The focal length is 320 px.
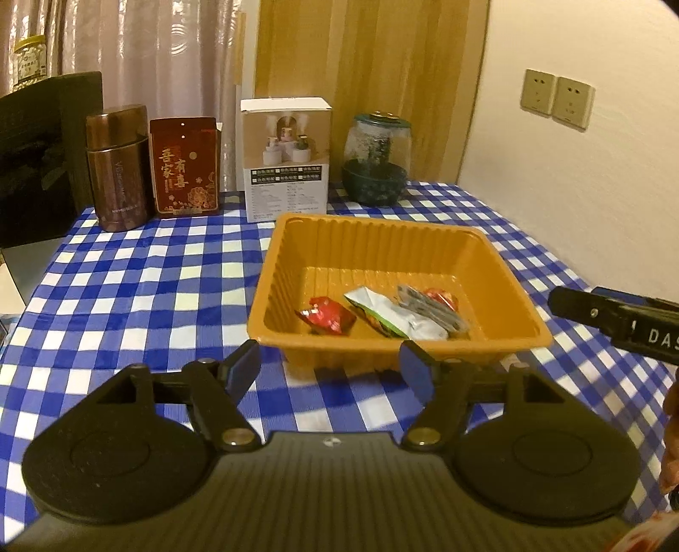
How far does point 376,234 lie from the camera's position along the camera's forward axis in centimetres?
39.5

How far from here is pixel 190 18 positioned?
89.2cm

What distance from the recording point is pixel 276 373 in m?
0.273

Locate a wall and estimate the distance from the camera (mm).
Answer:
[573,178], 439 mm

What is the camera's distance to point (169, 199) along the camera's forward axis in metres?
0.459

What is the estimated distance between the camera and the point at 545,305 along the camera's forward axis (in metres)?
0.383

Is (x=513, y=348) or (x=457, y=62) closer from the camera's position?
(x=513, y=348)

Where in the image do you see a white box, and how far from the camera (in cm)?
(287,159), 45.3 cm

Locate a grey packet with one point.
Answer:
[429,308]

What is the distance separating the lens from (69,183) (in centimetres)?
49.9

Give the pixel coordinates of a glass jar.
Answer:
(376,159)

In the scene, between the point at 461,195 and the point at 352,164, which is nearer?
the point at 352,164

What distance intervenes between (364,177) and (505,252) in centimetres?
28.3

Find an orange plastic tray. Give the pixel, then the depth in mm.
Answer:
(382, 242), 400 mm

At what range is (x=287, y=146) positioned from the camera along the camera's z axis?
0.441 meters

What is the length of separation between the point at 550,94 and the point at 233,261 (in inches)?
25.10

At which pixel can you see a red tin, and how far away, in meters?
[185, 168], 0.438 meters

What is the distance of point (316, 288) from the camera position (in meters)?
0.378

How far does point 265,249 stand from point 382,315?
0.668ft

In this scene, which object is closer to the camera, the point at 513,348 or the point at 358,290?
the point at 513,348

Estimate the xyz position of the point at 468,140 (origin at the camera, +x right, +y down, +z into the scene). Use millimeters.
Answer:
(339, -317, 690)

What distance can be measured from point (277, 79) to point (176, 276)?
0.385 m

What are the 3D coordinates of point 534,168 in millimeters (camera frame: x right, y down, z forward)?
(410, -202, 523)
